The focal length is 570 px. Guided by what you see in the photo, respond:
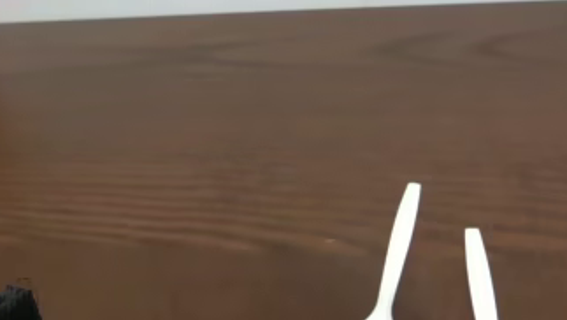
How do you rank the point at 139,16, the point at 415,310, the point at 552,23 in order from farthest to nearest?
1. the point at 139,16
2. the point at 552,23
3. the point at 415,310

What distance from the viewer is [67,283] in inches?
13.57

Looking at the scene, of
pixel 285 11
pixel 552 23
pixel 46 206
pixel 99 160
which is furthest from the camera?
pixel 285 11

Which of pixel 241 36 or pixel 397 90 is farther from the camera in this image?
pixel 241 36

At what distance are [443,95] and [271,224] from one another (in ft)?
0.607

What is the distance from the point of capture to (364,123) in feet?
1.421

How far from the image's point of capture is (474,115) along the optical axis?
0.424 meters

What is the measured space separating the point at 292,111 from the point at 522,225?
7.89 inches

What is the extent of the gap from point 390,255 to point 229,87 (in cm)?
24.2

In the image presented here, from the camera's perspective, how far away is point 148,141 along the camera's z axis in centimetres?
45.6

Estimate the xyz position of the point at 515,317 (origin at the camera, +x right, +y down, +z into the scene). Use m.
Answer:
(0.115, 0.077, 0.284)

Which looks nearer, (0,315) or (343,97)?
(0,315)

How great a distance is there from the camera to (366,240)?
34.0 centimetres

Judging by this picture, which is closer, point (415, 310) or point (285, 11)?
point (415, 310)

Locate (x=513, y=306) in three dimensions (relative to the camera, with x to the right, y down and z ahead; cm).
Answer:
(11.6, 7.3, 28.9)

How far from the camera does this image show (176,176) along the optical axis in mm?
415

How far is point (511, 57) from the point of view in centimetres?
48.2

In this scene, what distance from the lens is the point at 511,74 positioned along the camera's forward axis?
1.515ft

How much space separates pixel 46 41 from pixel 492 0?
0.492m

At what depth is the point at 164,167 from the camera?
425 mm

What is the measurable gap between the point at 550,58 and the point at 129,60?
1.304ft

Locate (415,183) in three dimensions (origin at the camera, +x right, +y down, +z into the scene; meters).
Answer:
(0.086, 0.015, 0.371)

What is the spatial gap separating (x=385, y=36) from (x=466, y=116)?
0.154 metres
